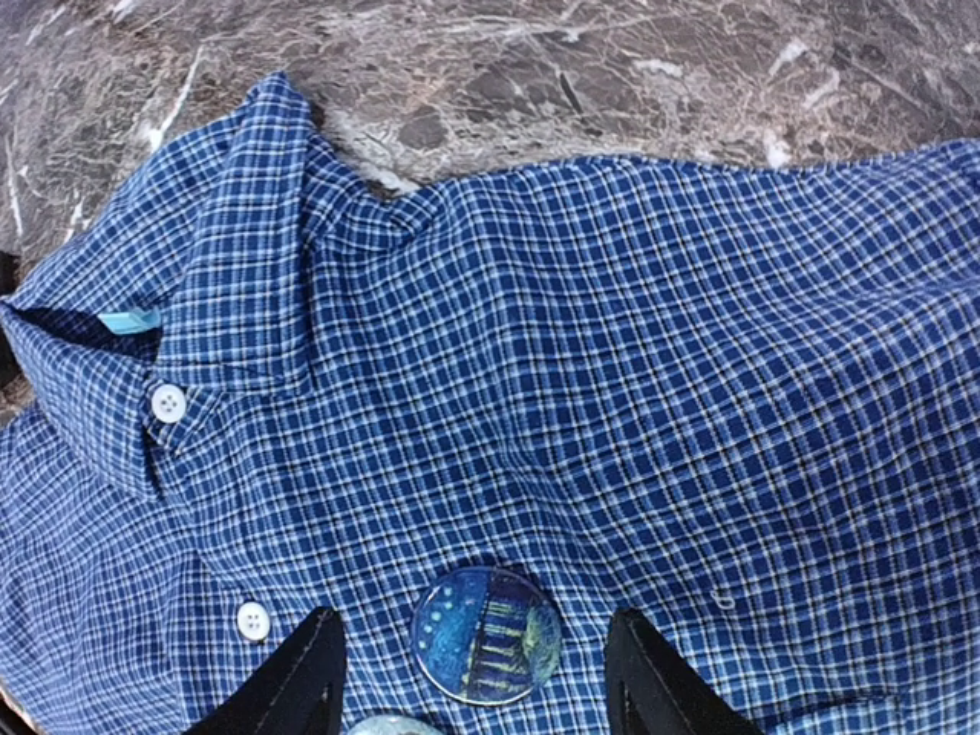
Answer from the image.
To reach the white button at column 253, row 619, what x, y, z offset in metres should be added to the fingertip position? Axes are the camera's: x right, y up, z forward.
-0.072, -0.029, 0.051
